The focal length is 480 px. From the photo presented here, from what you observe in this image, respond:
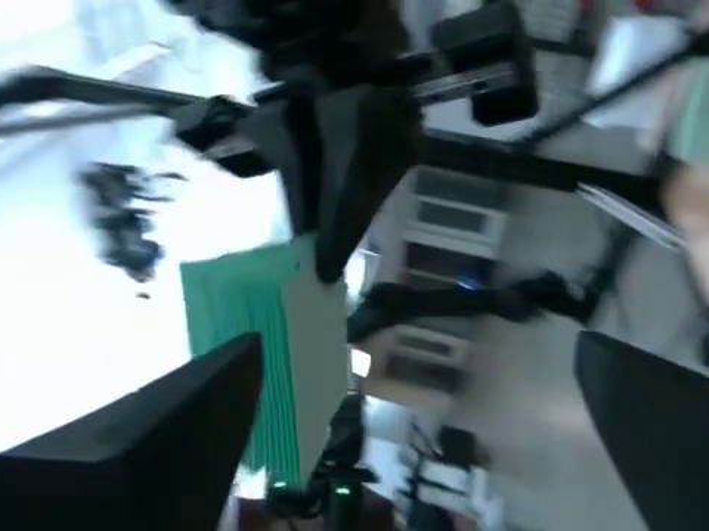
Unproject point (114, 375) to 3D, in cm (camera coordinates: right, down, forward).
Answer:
(-150.4, 69.2, 304.0)

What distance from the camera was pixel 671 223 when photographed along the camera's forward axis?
619 mm

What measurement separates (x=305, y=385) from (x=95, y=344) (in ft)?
10.234

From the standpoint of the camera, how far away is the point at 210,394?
80 mm

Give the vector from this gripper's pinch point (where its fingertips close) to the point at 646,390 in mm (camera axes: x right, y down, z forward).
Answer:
(36, 2, -28)

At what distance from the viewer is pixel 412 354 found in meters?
5.383

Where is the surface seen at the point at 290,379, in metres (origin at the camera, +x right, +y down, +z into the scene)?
(-0.022, 0.039, 0.162)

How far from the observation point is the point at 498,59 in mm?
191

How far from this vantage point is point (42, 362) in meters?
2.549

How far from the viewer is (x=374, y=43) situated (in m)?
0.221

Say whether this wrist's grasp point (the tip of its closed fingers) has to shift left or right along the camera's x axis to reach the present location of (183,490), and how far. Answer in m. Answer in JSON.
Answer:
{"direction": "left", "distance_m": 0.040}

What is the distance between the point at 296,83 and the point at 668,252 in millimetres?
582

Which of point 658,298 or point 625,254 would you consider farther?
point 625,254

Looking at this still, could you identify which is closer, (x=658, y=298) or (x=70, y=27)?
(x=658, y=298)

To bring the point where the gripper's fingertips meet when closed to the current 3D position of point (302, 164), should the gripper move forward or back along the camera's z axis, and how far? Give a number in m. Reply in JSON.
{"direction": "forward", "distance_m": 0.109}

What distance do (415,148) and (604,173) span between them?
558mm

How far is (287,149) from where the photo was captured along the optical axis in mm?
219

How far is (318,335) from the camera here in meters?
0.188

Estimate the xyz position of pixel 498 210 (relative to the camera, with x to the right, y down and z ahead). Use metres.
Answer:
(1.675, -0.642, 5.499)

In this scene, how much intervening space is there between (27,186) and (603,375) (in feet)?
9.130

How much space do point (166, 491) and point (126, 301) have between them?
129.63 inches

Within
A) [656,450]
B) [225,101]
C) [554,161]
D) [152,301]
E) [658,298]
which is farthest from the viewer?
[152,301]

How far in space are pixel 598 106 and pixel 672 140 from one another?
0.321 ft

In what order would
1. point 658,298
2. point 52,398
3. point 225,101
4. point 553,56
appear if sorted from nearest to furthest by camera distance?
point 225,101 → point 658,298 → point 553,56 → point 52,398

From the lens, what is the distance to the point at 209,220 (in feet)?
11.385

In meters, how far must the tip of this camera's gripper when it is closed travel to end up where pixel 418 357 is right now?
5.375

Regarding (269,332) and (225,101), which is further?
(225,101)
